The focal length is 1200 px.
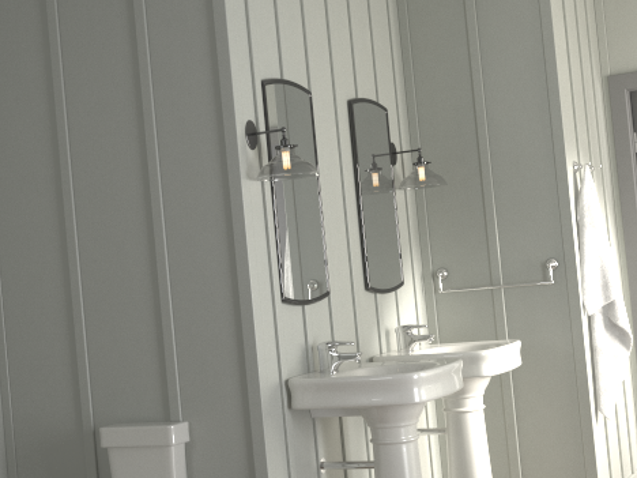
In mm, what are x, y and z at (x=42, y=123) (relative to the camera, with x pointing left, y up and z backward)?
(1077, 452, -4701)

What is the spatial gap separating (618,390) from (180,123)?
2.94 meters

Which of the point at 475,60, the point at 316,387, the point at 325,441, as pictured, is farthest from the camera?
the point at 475,60

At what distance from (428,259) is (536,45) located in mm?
1145

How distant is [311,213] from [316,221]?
6 cm

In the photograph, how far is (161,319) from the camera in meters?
4.47

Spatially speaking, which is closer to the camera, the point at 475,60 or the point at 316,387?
the point at 316,387

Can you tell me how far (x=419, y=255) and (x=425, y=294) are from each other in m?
0.20

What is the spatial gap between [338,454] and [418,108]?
1.89 meters

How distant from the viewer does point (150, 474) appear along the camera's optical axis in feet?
14.4

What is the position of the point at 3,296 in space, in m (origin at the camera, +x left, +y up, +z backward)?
(1.26, -0.23, -4.80)

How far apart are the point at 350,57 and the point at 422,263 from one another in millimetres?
1138

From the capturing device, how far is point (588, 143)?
19.9 feet

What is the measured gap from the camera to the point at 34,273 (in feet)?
15.5

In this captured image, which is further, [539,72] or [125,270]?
[539,72]

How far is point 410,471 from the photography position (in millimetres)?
4464

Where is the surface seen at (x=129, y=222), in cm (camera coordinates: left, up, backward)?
(71, 6, -453)

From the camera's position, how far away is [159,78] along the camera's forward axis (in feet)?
14.6

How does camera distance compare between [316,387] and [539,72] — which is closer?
[316,387]

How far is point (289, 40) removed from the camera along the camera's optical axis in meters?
4.80

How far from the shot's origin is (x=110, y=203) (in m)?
4.57

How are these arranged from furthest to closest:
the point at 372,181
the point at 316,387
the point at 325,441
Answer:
the point at 372,181 → the point at 325,441 → the point at 316,387

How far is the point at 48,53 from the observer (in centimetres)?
468
